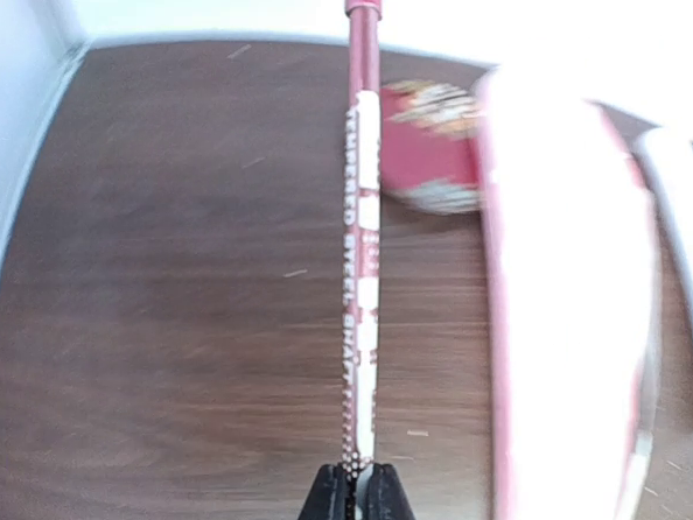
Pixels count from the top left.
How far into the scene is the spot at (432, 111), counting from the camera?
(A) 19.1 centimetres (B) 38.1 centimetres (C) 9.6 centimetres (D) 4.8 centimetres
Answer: B
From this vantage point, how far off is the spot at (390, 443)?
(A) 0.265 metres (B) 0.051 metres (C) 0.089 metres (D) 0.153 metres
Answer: A
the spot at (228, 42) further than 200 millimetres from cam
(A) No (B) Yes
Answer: B
